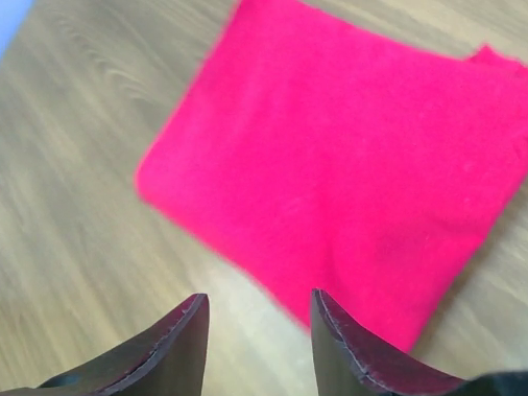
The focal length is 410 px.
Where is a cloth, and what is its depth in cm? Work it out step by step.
Position in the image: (343, 159)
Edge pixels: (253, 276), (412, 47)
Apparent size = √((412 - 253)² + (276 - 47)²) = 279 px
True size ≈ 18.9 cm
Depth = focal length × true size / apparent size = 410 × 18.9 / 279 = 27.8 cm
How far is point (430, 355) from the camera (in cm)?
26.0
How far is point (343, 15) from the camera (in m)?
0.333
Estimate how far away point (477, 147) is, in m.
0.239
